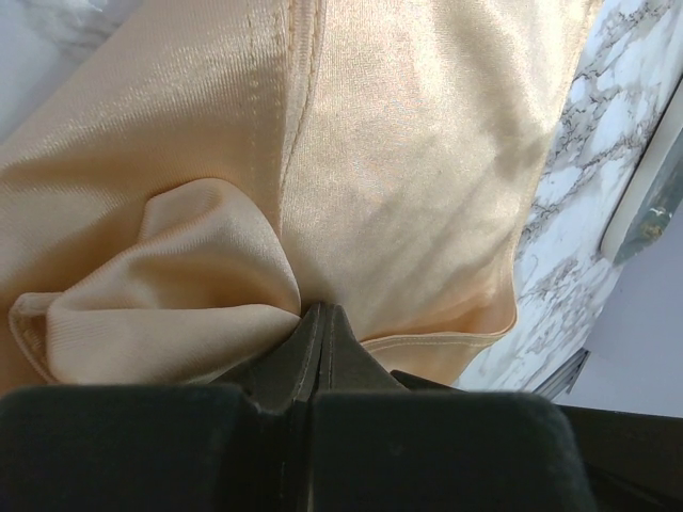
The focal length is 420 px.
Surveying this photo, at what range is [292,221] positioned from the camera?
0.126 m

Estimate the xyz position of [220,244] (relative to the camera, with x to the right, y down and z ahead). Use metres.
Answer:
(-0.030, -0.004, 0.101)

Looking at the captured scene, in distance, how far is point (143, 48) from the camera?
0.258 ft

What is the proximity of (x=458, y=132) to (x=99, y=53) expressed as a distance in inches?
5.09

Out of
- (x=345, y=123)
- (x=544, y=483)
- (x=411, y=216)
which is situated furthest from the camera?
(x=411, y=216)

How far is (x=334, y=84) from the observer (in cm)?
11.9

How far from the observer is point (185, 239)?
0.096 meters

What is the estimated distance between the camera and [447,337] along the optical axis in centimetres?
22.1

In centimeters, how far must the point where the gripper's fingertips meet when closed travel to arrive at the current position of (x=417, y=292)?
6.3

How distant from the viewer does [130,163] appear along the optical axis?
0.284 feet

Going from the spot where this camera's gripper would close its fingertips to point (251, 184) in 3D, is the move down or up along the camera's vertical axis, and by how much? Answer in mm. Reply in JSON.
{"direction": "up", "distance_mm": 39}

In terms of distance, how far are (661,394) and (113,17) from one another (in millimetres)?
836

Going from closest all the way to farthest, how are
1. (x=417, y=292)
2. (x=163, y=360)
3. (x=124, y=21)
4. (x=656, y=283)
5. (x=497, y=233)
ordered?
(x=124, y=21), (x=163, y=360), (x=417, y=292), (x=497, y=233), (x=656, y=283)

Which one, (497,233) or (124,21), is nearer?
(124,21)

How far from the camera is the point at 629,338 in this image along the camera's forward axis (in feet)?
2.202

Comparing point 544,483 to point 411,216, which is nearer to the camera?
point 544,483

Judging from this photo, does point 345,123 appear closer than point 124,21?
No

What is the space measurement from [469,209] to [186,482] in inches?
7.30

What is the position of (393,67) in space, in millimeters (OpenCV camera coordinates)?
(15, -61, 130)

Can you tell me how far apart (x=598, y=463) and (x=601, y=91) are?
0.749 feet

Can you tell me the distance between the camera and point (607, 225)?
426 mm

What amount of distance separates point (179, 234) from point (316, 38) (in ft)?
0.198

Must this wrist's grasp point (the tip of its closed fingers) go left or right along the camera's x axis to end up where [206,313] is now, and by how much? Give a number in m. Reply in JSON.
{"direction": "left", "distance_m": 0.029}

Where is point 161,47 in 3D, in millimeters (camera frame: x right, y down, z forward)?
(-36, -42, 81)

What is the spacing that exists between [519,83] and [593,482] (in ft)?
0.488

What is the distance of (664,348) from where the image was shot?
2.107 ft

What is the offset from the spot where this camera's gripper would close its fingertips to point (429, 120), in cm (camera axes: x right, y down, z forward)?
(3.7, -7.0, 0.2)
